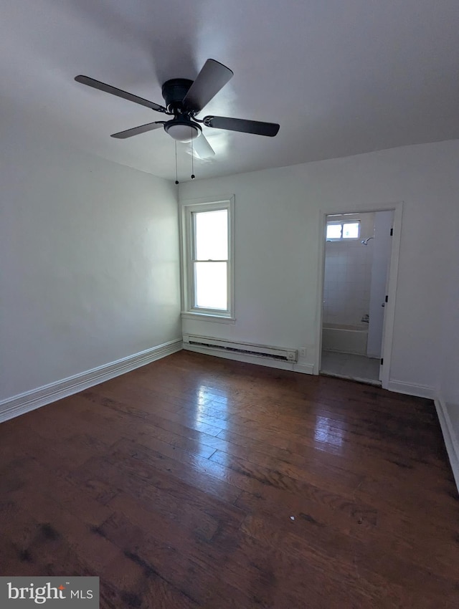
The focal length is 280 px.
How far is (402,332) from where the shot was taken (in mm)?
3072

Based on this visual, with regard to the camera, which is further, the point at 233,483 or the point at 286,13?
the point at 233,483

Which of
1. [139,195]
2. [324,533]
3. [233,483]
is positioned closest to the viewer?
[324,533]

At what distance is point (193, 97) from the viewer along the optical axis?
1593 mm

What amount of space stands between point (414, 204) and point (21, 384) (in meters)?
4.29

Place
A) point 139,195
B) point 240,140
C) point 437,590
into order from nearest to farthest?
point 437,590
point 240,140
point 139,195

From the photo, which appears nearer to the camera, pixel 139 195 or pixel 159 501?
pixel 159 501

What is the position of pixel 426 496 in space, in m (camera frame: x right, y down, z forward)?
(1.24, 1.20, 1.75)

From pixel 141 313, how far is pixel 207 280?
1.15 m

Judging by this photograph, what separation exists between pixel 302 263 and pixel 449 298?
5.07ft

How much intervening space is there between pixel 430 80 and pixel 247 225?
90.6 inches

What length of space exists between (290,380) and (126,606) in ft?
8.45

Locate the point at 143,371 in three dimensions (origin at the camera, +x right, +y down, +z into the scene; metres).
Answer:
(-1.15, 0.90, 3.73)

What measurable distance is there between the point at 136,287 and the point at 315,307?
7.82 ft

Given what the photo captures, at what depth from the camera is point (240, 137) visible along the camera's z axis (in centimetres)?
261

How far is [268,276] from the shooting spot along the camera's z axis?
148 inches

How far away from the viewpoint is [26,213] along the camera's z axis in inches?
101

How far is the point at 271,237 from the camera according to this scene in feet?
12.1

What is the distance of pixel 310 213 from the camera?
3398mm

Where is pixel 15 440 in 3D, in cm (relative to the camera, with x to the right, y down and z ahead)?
(-174, 111, 226)

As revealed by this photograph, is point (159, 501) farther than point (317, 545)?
Yes

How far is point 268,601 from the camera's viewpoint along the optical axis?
1.20 metres

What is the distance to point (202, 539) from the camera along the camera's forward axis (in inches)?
57.6
